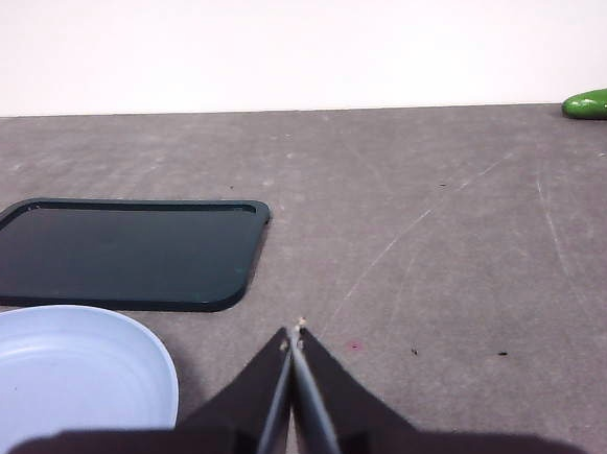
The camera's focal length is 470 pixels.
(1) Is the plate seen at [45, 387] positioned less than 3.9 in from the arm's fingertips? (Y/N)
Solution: N.
